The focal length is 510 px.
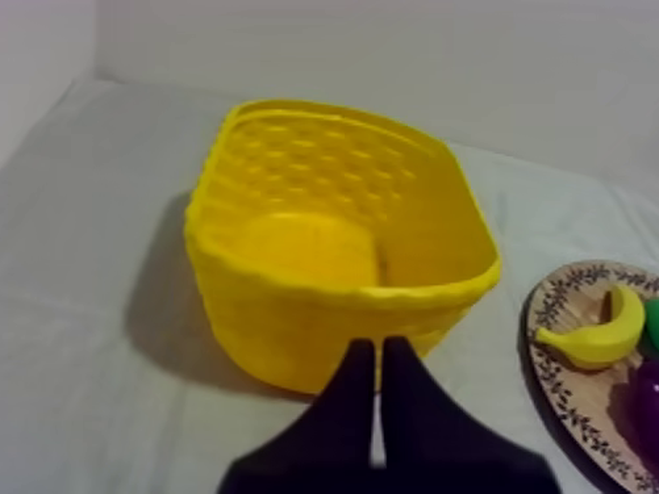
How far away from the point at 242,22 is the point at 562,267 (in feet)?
1.621

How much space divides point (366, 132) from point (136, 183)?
0.232 meters

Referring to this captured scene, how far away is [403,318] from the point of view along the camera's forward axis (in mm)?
272

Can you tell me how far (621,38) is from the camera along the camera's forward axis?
0.585 m

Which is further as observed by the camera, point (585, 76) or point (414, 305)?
point (585, 76)

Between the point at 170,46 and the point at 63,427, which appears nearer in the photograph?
the point at 63,427

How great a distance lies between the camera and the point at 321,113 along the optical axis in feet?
1.429

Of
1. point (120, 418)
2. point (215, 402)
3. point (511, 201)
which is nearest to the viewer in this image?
point (120, 418)

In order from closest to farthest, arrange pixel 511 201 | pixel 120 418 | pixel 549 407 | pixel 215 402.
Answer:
pixel 120 418, pixel 215 402, pixel 549 407, pixel 511 201

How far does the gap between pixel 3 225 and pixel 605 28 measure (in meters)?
0.757

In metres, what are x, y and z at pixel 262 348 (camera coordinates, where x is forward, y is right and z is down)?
(0.297, -0.040, 0.060)

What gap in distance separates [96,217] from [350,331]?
0.930ft

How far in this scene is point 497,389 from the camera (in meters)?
0.366

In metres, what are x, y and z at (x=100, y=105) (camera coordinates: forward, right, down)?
(0.597, -0.300, -0.183)

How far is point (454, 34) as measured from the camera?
0.612m

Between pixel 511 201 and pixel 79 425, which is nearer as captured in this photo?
pixel 79 425

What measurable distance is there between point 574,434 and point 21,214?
50.3cm

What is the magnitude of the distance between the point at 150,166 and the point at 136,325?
0.221m

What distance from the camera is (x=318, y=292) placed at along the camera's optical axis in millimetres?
253

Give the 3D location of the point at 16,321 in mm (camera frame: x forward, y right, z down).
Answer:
(323, -234, 54)

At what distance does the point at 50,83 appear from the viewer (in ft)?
1.787

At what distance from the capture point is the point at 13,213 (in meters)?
0.412

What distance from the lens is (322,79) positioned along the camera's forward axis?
660mm
